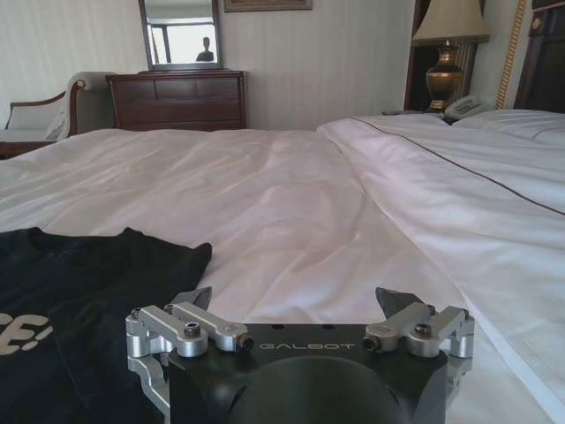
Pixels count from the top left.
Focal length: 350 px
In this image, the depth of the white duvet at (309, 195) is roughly 0.74 m.
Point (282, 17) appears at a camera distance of 3.14 m.
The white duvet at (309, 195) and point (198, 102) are 2.53 m apart.
